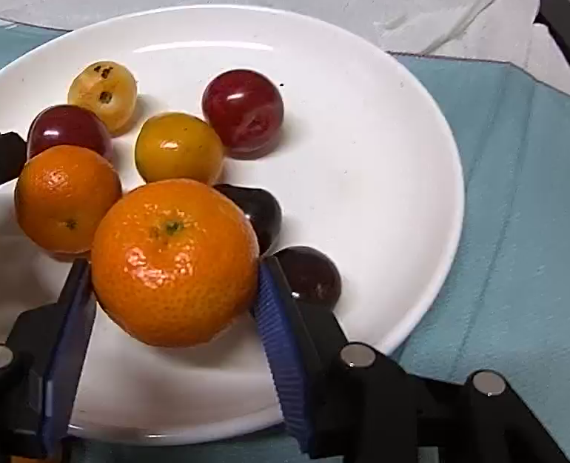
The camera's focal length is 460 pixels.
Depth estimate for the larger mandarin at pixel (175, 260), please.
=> It's 10.2 cm away.
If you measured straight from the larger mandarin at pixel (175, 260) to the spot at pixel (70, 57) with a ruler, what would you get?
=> Somewhere around 20.9 cm.
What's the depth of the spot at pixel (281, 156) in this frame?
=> It's 22.2 cm away.
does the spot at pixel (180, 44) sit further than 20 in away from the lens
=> no
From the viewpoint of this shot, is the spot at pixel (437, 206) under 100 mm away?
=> no
